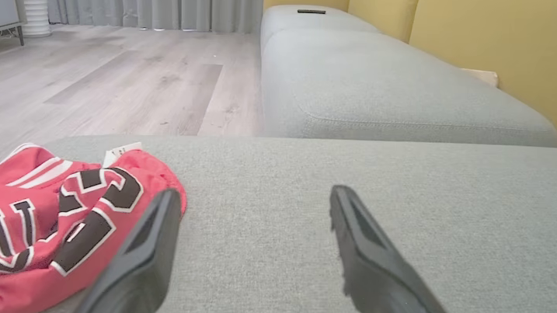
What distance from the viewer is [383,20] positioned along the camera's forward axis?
2016 millimetres

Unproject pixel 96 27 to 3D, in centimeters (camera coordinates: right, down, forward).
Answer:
(-176.8, -125.9, 359.0)

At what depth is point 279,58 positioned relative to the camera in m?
1.22

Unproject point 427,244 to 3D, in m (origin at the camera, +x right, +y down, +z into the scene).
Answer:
(0.123, 0.073, 0.320)

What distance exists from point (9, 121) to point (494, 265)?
65.74 inches

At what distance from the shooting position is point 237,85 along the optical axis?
2.08 meters

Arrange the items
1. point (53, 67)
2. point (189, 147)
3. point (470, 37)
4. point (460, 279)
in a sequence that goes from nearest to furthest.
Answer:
point (460, 279)
point (189, 147)
point (470, 37)
point (53, 67)

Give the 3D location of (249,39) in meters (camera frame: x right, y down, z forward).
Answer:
(-0.265, -1.060, 3.466)

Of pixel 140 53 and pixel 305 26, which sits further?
pixel 140 53

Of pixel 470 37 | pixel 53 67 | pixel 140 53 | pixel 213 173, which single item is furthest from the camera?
pixel 140 53

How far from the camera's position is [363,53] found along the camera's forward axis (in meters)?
1.11

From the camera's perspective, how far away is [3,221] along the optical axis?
0.23m

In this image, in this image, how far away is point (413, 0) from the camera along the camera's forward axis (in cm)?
172.0

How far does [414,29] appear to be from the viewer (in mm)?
1693

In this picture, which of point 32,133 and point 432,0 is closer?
point 32,133

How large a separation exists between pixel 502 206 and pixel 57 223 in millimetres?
393

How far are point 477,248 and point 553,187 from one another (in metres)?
0.18

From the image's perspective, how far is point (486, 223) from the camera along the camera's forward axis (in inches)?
13.77

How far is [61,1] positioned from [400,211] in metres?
4.20

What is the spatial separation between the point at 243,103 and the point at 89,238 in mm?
1617

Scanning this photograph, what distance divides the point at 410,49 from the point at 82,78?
1667 millimetres

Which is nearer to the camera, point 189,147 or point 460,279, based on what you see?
point 460,279

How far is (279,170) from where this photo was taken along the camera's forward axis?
16.57 inches
